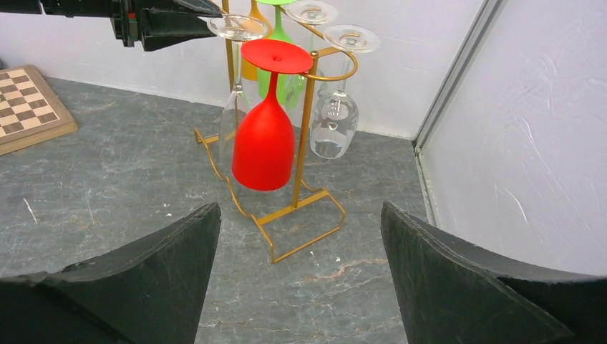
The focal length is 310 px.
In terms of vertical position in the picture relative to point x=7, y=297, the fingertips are further up.
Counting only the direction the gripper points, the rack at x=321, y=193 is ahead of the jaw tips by 10 inches.
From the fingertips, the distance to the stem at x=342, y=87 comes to 12 inches.
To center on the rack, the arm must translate right.
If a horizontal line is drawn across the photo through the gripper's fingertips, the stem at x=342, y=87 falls above it.
